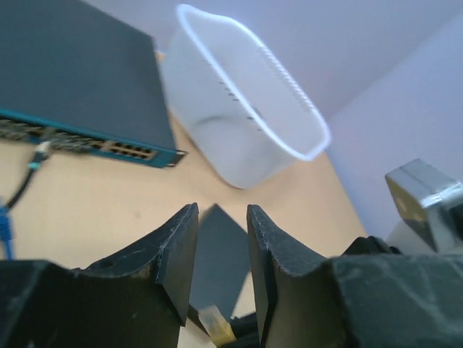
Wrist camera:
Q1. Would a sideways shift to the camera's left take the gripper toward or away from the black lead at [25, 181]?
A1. Toward

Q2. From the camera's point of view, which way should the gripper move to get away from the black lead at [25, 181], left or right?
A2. Right

